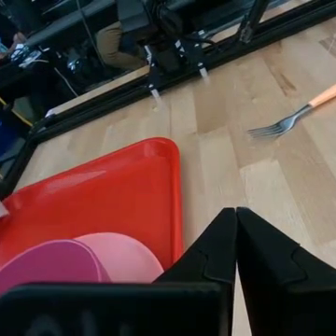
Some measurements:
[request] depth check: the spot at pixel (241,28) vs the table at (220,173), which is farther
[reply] The spot at pixel (241,28).
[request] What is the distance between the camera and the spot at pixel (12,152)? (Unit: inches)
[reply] About 126.3 in.
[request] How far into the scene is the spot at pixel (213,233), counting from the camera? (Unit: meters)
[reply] About 0.082 m.
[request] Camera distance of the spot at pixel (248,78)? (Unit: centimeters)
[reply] About 51.4 cm.
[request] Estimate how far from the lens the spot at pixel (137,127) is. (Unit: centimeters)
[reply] About 57.2 cm.
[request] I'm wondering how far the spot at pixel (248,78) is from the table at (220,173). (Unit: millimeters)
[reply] About 222 mm.
